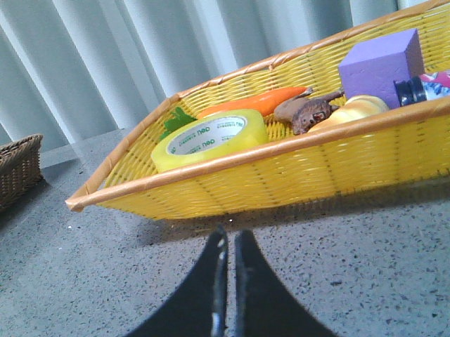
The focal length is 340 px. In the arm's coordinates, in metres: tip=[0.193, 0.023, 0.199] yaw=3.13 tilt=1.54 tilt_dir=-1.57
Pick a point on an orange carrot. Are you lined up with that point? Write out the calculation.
Orange carrot: at (253, 102)
Going straight down, the gripper lands: below the image
Gap right in the image: about 0.025 m
Gap up in the image: about 0.324 m
Image right, in the arm's axes = (cos(yaw), sin(yaw)) = (cos(3.13), sin(3.13)) = (-1.000, 0.012)
Image up, in the arm's axes = (-sin(yaw), cos(yaw)) = (-0.012, -1.000)
Move = gap right * image right + gap up * image up = 0.025 * (-1.000, 0.012) + 0.324 * (-0.012, -1.000) = (-0.029, -0.324) m
Target = tip + move = (0.193, 0.023) + (-0.029, -0.324) = (0.164, -0.301) m
Length of the move = sqrt((-0.029)^2 + (-0.324)^2) = 0.325 m
Lined up (within 0.02 m)? 0.325 >= 0.02, so no
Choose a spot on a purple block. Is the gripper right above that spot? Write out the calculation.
Purple block: at (380, 62)
Going straight down, the gripper lands: below the image
Gap right in the image: about 0.144 m
Gap up in the image: about 0.227 m
Image right, in the arm's axes = (cos(yaw), sin(yaw)) = (cos(3.13), sin(3.13)) = (-1.000, 0.012)
Image up, in the arm's axes = (-sin(yaw), cos(yaw)) = (-0.012, -1.000)
Move = gap right * image right + gap up * image up = 0.144 * (-1.000, 0.012) + 0.227 * (-0.012, -1.000) = (-0.147, -0.225) m
Target = tip + move = (0.193, 0.023) + (-0.147, -0.225) = (0.046, -0.202) m
Length of the move = sqrt((-0.147)^2 + (-0.225)^2) = 0.269 m
Lined up (within 0.02 m)? 0.269 >= 0.02, so no
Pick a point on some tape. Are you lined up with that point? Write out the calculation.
Tape: at (209, 139)
Going straight down, the gripper lands: below the image
Gap right in the image: about -0.033 m
Gap up in the image: about 0.254 m
Image right, in the arm's axes = (cos(yaw), sin(yaw)) = (cos(3.13), sin(3.13)) = (-1.000, 0.012)
Image up, in the arm's axes = (-sin(yaw), cos(yaw)) = (-0.012, -1.000)
Move = gap right * image right + gap up * image up = -0.033 * (-1.000, 0.012) + 0.254 * (-0.012, -1.000) = (0.030, -0.254) m
Target = tip + move = (0.193, 0.023) + (0.030, -0.254) = (0.223, -0.231) m
Length of the move = sqrt(0.030^2 + (-0.254)^2) = 0.256 m
Lined up (within 0.02 m)? 0.256 >= 0.02, so no
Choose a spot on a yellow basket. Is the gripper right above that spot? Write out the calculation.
Yellow basket: at (295, 169)
Going straight down, the gripper lands: below the image
Gap right in the image: about 0.036 m
Gap up in the image: about 0.113 m
Image right, in the arm's axes = (cos(yaw), sin(yaw)) = (cos(3.13), sin(3.13)) = (-1.000, 0.012)
Image up, in the arm's axes = (-sin(yaw), cos(yaw)) = (-0.012, -1.000)
Move = gap right * image right + gap up * image up = 0.036 * (-1.000, 0.012) + 0.113 * (-0.012, -1.000) = (-0.037, -0.113) m
Target = tip + move = (0.193, 0.023) + (-0.037, -0.113) = (0.156, -0.090) m
Length of the move = sqrt((-0.037)^2 + (-0.113)^2) = 0.119 m
Lined up (within 0.02 m)? 0.119 >= 0.02, so no
